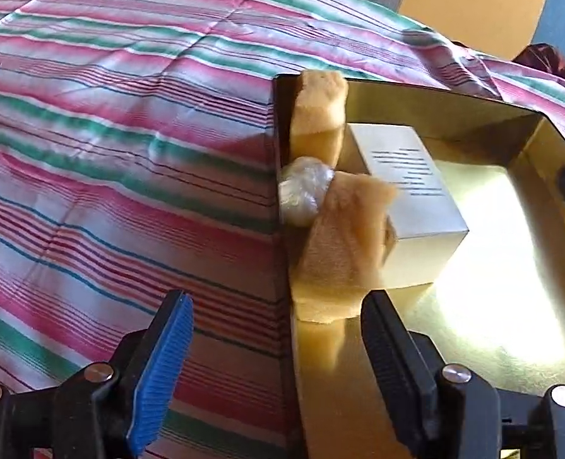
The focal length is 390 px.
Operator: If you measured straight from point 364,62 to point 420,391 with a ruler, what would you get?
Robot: 0.400 m
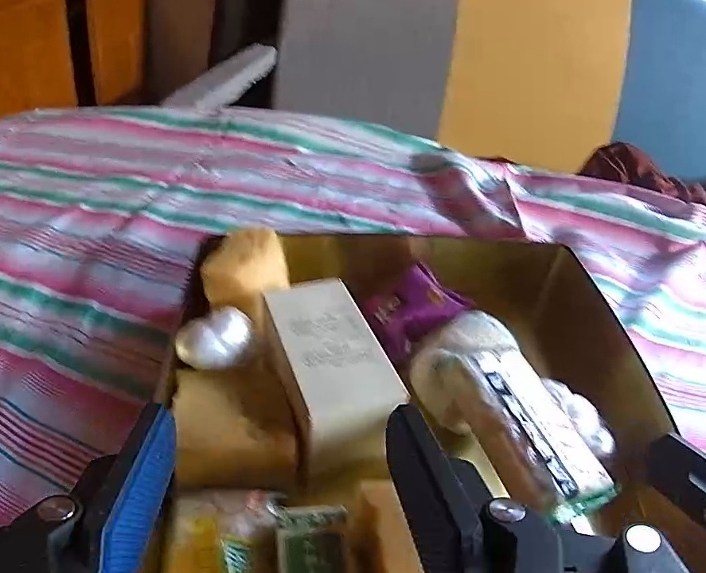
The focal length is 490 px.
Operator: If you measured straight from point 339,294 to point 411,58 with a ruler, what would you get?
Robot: 0.825 m
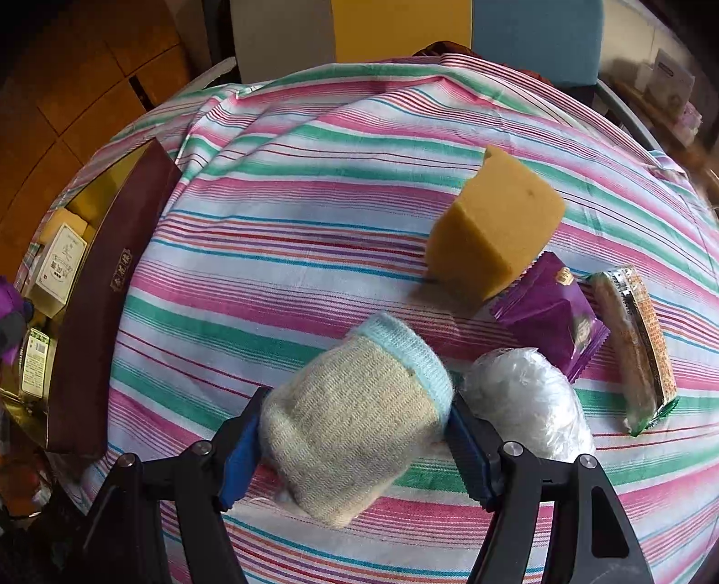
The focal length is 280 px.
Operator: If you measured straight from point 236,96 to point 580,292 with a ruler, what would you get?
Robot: 0.423 m
